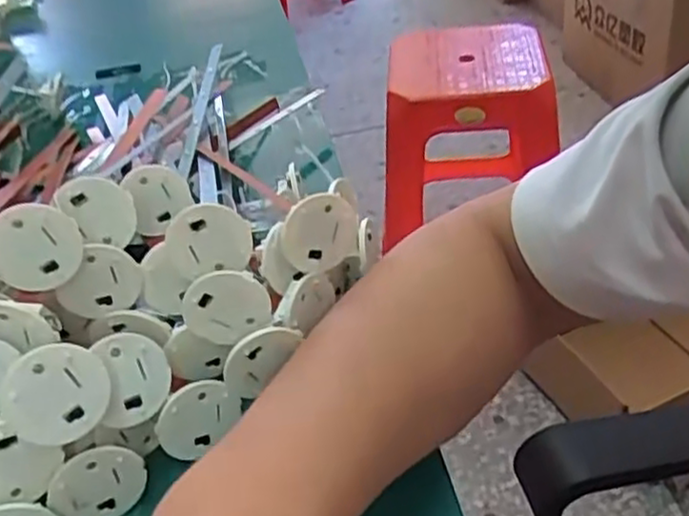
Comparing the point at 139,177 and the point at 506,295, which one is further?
the point at 139,177

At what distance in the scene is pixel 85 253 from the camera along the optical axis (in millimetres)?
335

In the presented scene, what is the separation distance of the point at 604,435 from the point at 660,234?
26.5 cm

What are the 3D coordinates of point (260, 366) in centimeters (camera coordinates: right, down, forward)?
(-3.7, 4.8, 32.7)

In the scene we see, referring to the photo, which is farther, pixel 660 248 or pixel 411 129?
pixel 411 129

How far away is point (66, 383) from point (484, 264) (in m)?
0.177

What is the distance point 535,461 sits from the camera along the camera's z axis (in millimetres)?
517

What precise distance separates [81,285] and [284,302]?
93 millimetres

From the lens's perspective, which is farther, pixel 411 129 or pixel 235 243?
pixel 411 129

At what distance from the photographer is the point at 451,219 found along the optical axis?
14.16 inches

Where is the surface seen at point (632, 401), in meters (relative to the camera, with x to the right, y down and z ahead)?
(0.401, 0.200, 1.016)

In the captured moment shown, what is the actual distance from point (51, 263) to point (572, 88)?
1615mm

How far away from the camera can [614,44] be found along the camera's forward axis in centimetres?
162.2

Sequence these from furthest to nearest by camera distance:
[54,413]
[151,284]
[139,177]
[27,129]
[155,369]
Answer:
[27,129] > [139,177] > [151,284] > [155,369] > [54,413]

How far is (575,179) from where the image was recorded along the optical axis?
316 millimetres

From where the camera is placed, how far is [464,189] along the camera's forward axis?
1.610 m

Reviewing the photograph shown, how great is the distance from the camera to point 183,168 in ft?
1.548

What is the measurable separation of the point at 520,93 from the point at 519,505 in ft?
2.045

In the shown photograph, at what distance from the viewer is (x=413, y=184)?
1.217 meters

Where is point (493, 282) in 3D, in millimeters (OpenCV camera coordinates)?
(65, 11, 318)

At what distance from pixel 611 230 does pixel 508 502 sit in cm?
86.4

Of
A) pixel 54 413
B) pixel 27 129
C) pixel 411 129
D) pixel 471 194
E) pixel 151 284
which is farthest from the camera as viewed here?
pixel 471 194

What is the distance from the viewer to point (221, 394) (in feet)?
1.094
